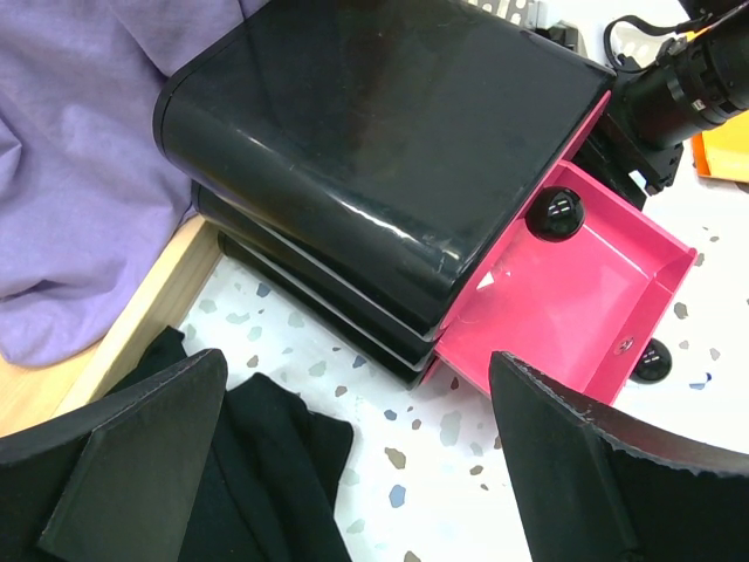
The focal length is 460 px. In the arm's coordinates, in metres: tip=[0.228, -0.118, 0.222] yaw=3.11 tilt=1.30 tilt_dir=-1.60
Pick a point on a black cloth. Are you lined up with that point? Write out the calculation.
Black cloth: at (263, 506)
Where the gripper would land if it went straight down: (371, 443)
Offset right in the picture ≈ -0.059 m
Offset up in the picture ≈ -0.043 m
Picture right, in the arm's axes = (cos(yaw), sin(yaw)) = (cos(3.11), sin(3.11)) = (-1.000, 0.032)
Picture up, in the arm's axes = (-sin(yaw), cos(yaw)) = (-0.032, -1.000)
Move = offset right × picture right + offset up × picture up = -0.059 × (-1.000, 0.032) + (-0.043) × (-0.032, -1.000) = (0.060, 0.041) m
New position = tip + move = (0.228, -0.118) + (0.060, 0.041) = (0.288, -0.077) m
Length of the move = √(0.060² + 0.041²) = 0.073 m
Lined up (within 0.02 m)? 0.073 ≥ 0.02, so no
